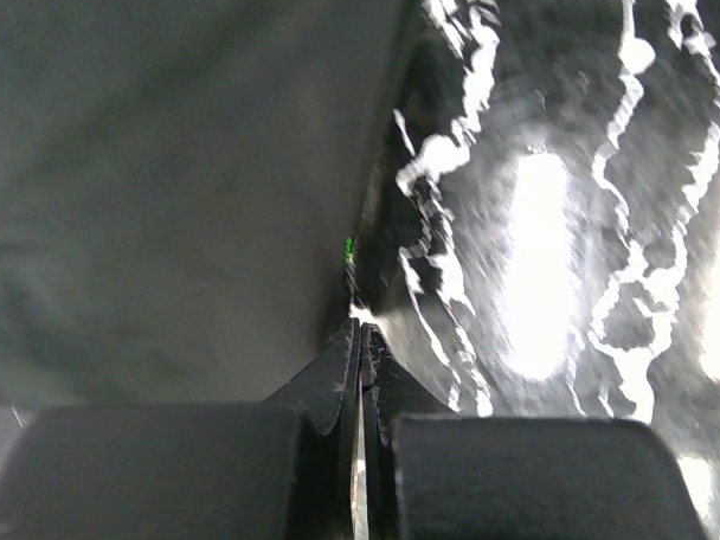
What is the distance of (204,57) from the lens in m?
0.120

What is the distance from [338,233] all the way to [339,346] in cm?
4.0

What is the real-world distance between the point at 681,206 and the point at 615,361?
0.054m

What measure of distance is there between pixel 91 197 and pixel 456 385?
13.3cm

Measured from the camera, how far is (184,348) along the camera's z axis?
0.157 m

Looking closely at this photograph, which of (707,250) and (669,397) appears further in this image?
(669,397)

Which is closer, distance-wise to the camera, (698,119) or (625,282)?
(698,119)

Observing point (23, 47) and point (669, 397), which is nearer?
point (23, 47)

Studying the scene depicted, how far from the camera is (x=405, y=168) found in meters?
0.138

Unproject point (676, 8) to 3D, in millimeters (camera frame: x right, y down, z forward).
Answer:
(78, -65, 112)

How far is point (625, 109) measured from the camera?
0.122 metres

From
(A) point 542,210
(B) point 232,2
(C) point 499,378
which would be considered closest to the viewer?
(B) point 232,2

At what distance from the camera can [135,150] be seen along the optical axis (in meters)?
0.131

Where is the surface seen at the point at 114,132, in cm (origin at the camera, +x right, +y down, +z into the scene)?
(-6.9, -3.9, 12.9)

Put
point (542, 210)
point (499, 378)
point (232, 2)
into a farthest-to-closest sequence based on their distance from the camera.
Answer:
point (499, 378) → point (542, 210) → point (232, 2)

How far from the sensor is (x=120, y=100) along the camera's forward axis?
125mm

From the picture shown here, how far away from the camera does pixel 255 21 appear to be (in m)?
0.117

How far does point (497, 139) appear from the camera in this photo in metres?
0.130

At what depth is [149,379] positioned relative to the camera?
163mm

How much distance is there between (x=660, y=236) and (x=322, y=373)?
108 millimetres

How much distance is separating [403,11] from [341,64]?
2.1cm

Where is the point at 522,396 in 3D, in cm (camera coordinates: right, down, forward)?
(5.8, 4.5, 16.2)
